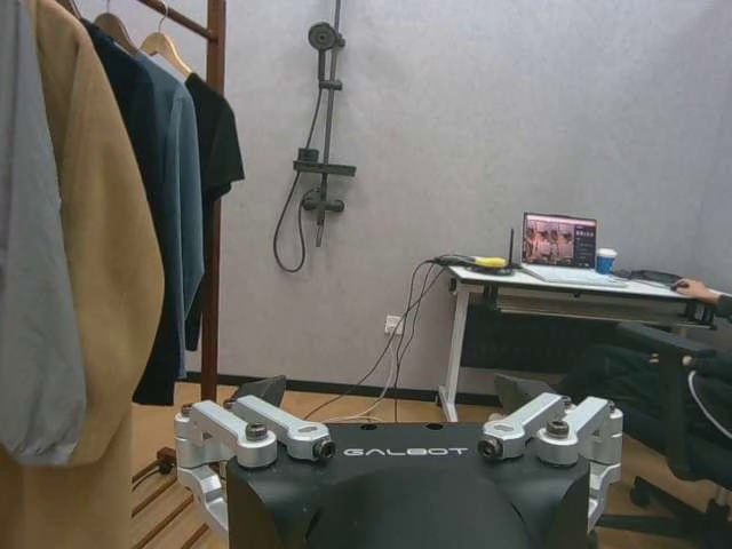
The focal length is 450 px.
**Question:** I need the actual distance from point column 522, row 225 to point column 629, row 157, not the on-screen one. Use centimetres. Spell it out.
**Answer:** fifty-eight centimetres

**Question:** So how far away from us is point column 56, row 318 in this picture, in centimetres? Spell it out.
**Answer:** fifty-eight centimetres

**Question:** Measure point column 86, row 516 to point column 56, row 318, straight line. Use centimetres. Spell it out.
**Answer:** thirty-seven centimetres

**Question:** Point column 22, row 136 and point column 658, row 135: distance, in centimetres? Spell it out.
**Answer:** two hundred thirty-seven centimetres

**Question:** What's the depth of point column 629, row 157 in this frame, in centimetres? Spell it out.
**Answer:** two hundred seven centimetres

